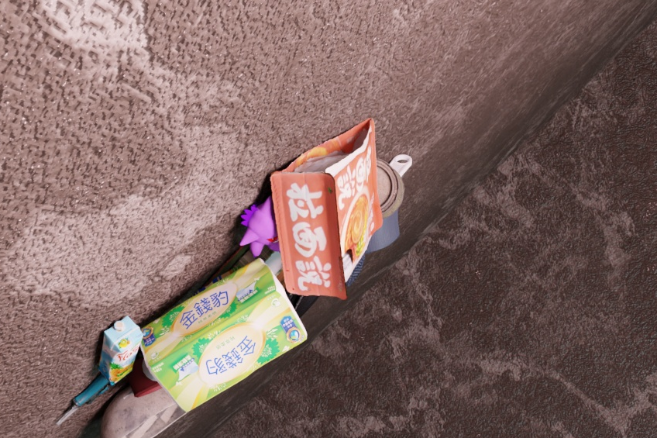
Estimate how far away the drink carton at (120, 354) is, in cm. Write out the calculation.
Edge pixels: (130, 317), (107, 379)
True size ≈ 8.3 cm
Size in the image = √((130 − 107)² + (379 − 317)²) = 66 px
Focal length ≈ 710 px
Depth = focal length × true size / size in the image = 710 × 8.3 / 66 = 89.3 cm
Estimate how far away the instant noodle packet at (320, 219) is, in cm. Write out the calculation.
Edge pixels: (326, 140), (339, 299)
True size ≈ 20.3 cm
Size in the image = √((339 − 326)² + (299 − 140)²) = 160 px
Depth = focal length × true size / size in the image = 710 × 20.3 / 160 = 90.1 cm
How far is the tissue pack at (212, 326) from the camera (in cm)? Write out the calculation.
Edge pixels: (146, 374), (285, 289)
True size ≈ 21.3 cm
Size in the image = √((285 − 146)² + (374 − 289)²) = 163 px
Depth = focal length × true size / size in the image = 710 × 21.3 / 163 = 92.8 cm
